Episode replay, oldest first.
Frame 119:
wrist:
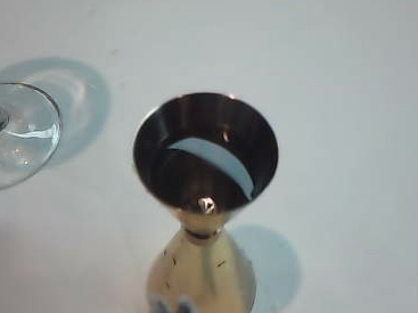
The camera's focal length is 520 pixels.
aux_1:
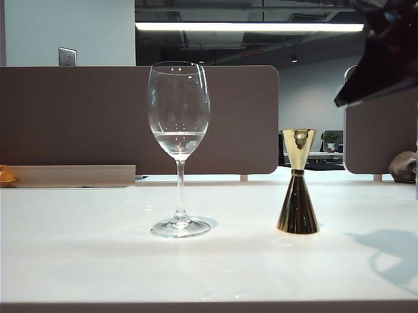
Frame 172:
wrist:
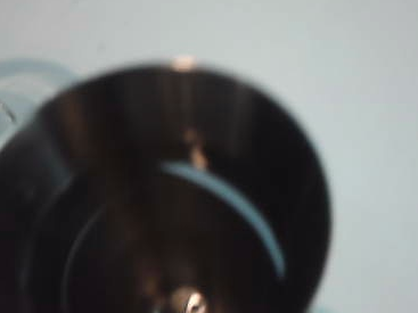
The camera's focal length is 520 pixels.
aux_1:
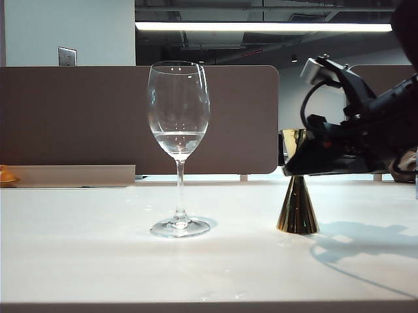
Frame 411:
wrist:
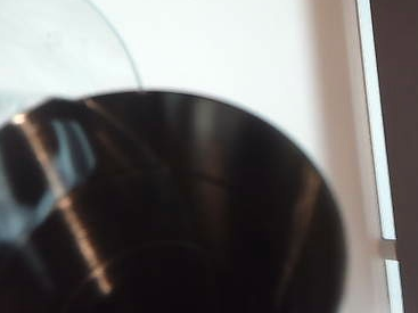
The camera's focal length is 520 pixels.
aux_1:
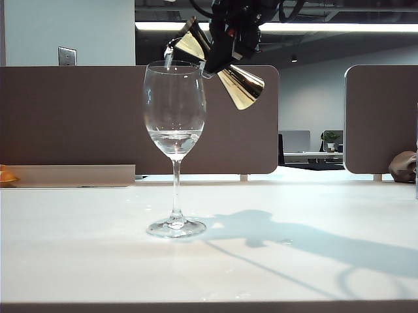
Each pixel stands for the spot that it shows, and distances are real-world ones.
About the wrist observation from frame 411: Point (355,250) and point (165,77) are 0.308 m apart.
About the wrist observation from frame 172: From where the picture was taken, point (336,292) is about 0.181 m away.
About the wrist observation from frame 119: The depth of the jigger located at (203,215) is 0.155 m.
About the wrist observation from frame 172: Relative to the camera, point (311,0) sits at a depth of 0.264 m.
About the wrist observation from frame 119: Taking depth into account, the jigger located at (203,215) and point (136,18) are 0.240 m apart.
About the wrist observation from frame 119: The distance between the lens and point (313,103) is 0.323 m.
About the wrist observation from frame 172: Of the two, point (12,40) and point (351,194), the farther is point (12,40).
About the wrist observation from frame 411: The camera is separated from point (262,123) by 0.463 m.
